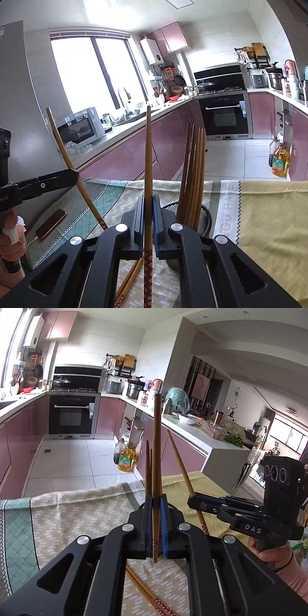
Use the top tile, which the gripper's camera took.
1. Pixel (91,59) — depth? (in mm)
About 1478 millimetres.
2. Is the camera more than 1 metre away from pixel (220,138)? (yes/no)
Yes.
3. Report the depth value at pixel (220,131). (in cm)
About 227.4 centimetres.
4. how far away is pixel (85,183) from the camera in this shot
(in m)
About 0.588 metres.
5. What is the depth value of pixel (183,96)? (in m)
About 2.262 metres.
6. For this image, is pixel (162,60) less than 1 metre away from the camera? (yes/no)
No.
